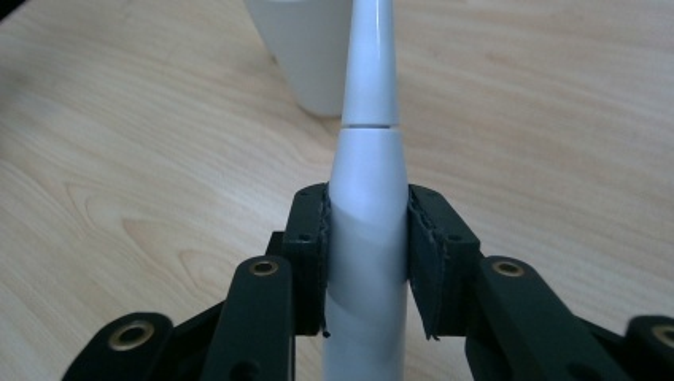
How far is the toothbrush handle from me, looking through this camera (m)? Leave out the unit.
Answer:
0.09
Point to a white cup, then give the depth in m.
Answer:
[307, 51], 0.20 m
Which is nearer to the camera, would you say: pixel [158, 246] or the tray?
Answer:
Not in frame.
